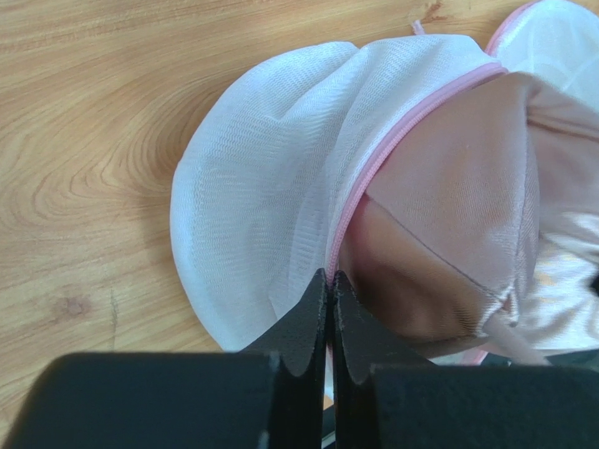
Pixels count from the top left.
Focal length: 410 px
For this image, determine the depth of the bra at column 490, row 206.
12.0 cm.
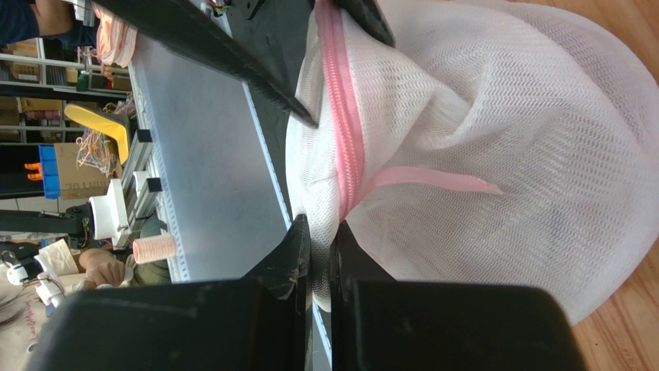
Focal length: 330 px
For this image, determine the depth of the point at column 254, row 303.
3.8 cm.
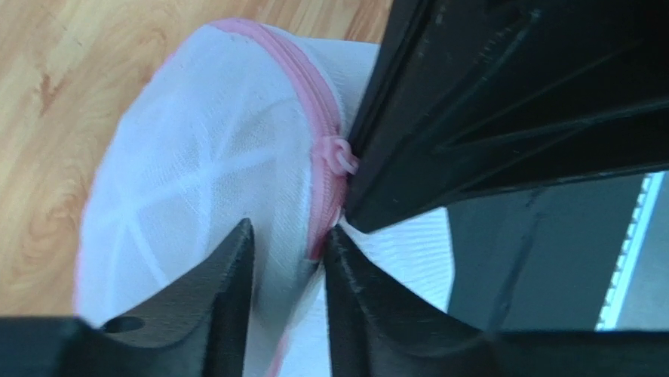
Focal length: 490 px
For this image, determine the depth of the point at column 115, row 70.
26.1 cm.
